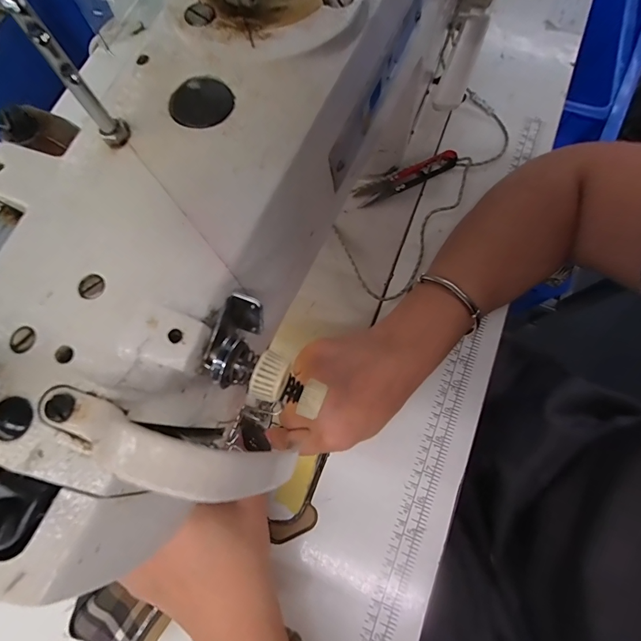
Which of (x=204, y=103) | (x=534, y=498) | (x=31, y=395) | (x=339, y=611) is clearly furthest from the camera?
(x=534, y=498)

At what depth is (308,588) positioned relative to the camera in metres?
0.274

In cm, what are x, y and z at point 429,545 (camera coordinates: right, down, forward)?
(8.6, 17.8, 27.9)

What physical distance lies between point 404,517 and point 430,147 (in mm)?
367

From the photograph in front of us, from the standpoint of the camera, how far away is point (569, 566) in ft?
1.034

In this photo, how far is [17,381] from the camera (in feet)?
0.314

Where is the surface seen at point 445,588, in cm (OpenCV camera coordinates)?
(12.4, 26.6, 34.8)

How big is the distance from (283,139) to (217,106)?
24 mm

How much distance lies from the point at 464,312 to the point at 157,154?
0.229m

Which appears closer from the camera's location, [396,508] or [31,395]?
[31,395]

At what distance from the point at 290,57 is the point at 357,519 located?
30.6 cm

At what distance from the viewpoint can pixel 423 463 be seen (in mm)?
295

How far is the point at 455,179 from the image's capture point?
36.7 cm

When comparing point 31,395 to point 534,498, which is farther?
point 534,498

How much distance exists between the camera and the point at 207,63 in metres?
0.122

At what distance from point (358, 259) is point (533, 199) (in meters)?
0.150

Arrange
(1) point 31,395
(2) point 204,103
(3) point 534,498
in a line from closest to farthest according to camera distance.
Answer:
(1) point 31,395 < (2) point 204,103 < (3) point 534,498

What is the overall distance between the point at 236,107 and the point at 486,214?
25.0 cm

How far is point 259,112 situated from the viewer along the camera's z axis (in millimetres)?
120

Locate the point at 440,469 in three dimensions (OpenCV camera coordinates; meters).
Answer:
(0.100, 0.124, 0.292)

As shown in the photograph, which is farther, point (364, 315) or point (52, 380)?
point (364, 315)

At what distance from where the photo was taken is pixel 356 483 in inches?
11.61

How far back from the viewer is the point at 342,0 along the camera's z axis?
130 millimetres
